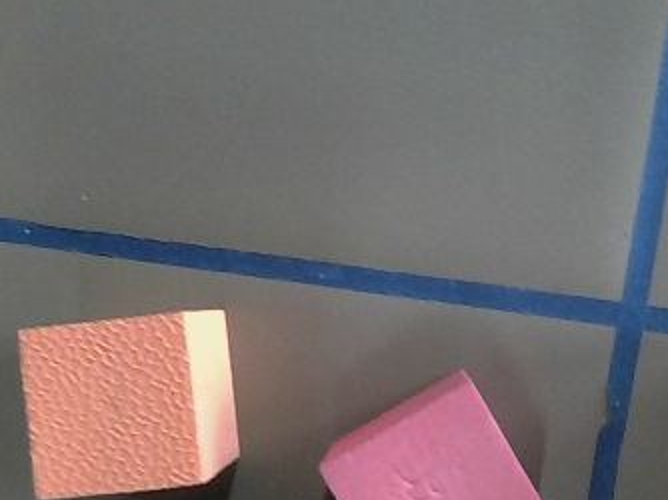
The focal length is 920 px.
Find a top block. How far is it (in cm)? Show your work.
Position in the image: (129, 397)
Edges: (28, 416), (233, 393)
Apparent span = √((233 − 28)² + (416 − 393)²) = 206 px
Physical span ≈ 7.7 cm
Distance from the camera = focal length × physical span ÷ apparent span = 920 × 7.7 ÷ 206 = 34.4 cm
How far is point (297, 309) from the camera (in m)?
0.369
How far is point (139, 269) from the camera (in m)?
0.374
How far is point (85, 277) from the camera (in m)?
0.376
